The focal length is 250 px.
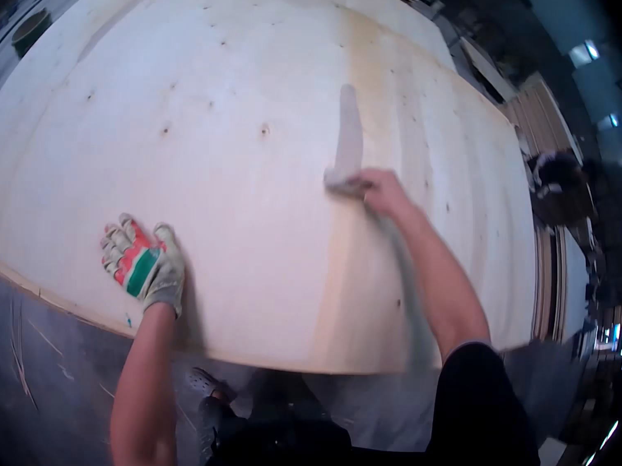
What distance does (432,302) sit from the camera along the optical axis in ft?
1.117

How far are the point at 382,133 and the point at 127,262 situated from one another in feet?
2.159

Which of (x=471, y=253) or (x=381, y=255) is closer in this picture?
(x=381, y=255)

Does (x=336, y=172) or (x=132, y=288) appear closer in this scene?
(x=132, y=288)

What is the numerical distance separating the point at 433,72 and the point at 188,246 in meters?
1.114

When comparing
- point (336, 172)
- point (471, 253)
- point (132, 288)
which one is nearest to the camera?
point (132, 288)

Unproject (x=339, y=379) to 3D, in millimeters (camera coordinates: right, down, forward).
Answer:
(177, 917, 1387)

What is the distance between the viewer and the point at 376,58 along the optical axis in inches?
27.79

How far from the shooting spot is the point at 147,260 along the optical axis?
348 millimetres

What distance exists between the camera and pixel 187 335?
0.403m

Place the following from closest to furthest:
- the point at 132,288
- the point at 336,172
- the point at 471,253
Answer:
the point at 132,288 < the point at 336,172 < the point at 471,253

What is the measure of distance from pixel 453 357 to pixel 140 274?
1.575 feet

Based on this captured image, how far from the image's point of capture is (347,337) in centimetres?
48.9

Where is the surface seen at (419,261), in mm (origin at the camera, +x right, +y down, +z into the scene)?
(177, 46, 384)

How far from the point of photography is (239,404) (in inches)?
42.53

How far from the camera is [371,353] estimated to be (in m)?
0.507

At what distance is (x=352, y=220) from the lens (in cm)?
53.4

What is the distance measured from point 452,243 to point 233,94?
71.5cm

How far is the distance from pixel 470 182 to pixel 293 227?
659 millimetres

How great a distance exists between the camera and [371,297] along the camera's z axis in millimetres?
527

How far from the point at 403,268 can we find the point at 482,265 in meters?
0.423

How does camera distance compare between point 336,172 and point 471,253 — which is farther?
point 471,253

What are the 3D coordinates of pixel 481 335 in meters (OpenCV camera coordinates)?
(0.253, 0.153, 0.288)
